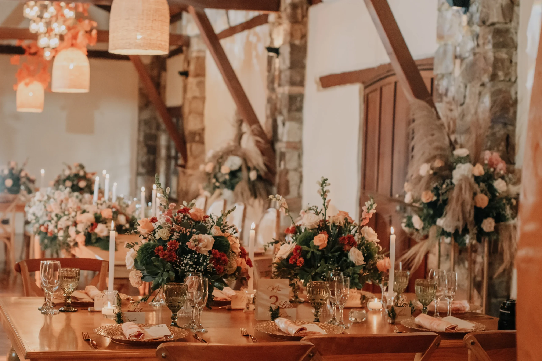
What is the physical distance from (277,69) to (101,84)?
5101mm

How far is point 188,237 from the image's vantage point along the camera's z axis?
7.95ft

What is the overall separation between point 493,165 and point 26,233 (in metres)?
6.03

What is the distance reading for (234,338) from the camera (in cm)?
218

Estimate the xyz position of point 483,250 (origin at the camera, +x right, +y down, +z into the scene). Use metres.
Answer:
(1.33, 0.44, 4.07)

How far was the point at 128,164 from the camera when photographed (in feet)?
37.6

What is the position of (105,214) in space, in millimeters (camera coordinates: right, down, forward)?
(-1179, 242, 4656)

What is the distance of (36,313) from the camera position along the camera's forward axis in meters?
2.49

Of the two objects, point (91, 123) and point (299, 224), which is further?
point (91, 123)

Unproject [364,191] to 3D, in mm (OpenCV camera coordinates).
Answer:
(862, 102, 6016)

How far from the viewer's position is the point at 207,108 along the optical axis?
9.42 meters

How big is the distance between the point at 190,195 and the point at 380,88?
2.54 m

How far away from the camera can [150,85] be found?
32.6 ft

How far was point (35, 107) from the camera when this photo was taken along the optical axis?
7.34 meters

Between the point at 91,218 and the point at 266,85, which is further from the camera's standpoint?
the point at 266,85

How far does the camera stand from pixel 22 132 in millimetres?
10828

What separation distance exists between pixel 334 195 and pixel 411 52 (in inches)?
69.6

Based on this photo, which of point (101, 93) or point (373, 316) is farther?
point (101, 93)

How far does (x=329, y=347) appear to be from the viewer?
170cm

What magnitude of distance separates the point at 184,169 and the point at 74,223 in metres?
3.65

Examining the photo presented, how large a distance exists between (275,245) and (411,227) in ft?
4.99

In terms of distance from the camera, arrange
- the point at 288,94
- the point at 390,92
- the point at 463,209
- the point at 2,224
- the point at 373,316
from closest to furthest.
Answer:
the point at 373,316
the point at 463,209
the point at 390,92
the point at 288,94
the point at 2,224

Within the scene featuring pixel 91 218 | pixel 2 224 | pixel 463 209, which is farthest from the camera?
pixel 2 224
